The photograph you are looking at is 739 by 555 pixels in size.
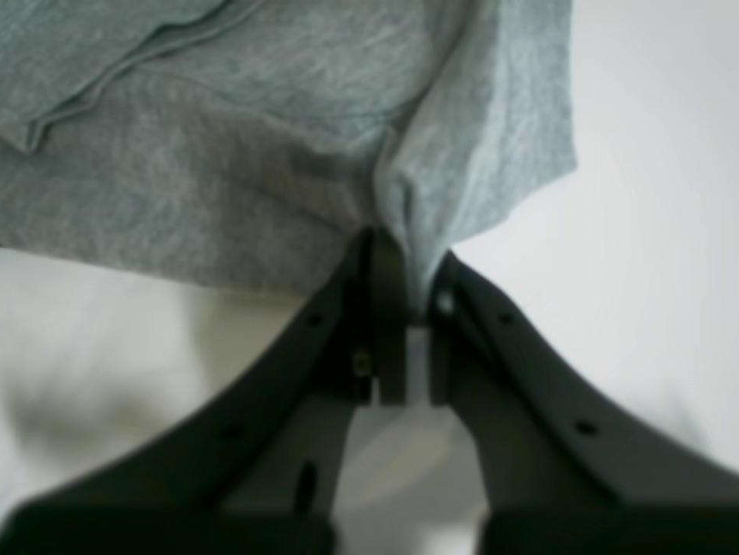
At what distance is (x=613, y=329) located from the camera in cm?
10.9

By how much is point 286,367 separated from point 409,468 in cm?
5.7

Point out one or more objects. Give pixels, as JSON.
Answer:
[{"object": "shirt", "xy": [225, 154]}]

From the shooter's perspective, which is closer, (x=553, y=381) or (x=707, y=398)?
(x=553, y=381)

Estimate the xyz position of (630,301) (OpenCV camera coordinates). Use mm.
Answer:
(72, 7, 110)

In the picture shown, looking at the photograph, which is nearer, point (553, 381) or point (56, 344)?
point (553, 381)

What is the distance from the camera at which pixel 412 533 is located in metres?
0.11

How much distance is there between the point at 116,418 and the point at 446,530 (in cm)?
9.5

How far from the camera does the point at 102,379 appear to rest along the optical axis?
0.13 metres

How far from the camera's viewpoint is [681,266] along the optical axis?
4.30 inches

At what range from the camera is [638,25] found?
0.13 metres

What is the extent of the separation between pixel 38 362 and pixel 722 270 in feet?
0.65

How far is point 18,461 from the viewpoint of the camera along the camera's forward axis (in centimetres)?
12.5

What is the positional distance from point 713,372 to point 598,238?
0.152 ft

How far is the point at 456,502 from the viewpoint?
10.5 centimetres

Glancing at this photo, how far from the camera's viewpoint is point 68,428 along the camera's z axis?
126mm

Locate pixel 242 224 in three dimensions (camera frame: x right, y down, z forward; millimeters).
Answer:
(-36, -15, 126)
